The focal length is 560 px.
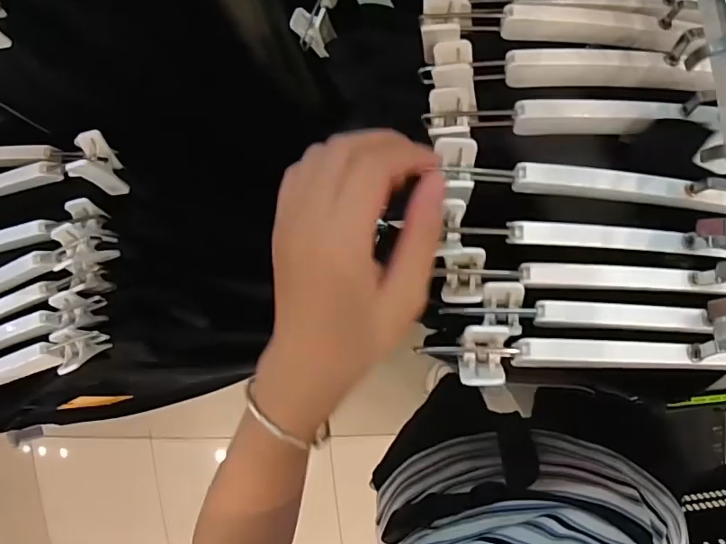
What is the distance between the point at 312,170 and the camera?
0.245 meters

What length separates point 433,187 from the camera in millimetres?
245

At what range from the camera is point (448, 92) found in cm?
31.0

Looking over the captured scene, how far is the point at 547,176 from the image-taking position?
0.925 ft

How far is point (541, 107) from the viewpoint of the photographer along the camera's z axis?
0.951 feet

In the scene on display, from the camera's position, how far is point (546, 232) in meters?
0.273

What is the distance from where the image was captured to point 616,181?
0.276m

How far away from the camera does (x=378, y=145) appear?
0.785ft

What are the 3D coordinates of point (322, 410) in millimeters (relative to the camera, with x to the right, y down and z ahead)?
(-21, 65, 261)

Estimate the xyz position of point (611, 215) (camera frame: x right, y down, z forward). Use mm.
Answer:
(156, -40, 328)

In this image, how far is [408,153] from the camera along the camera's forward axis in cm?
24.4
